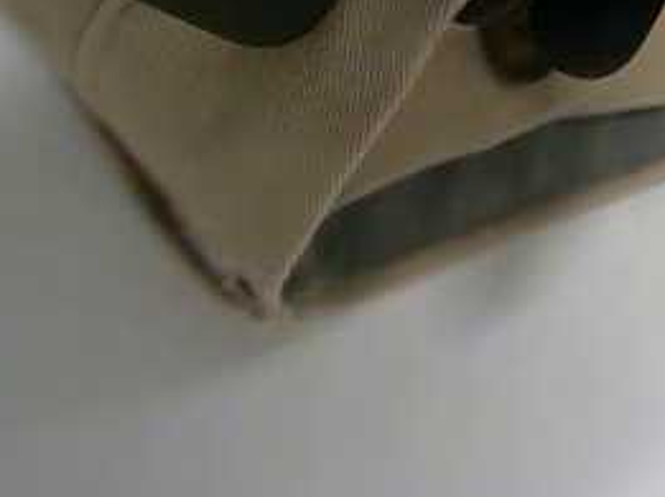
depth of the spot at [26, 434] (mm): 158
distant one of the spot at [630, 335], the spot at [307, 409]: spot at [630, 335]
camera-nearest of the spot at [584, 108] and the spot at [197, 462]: spot at [197, 462]
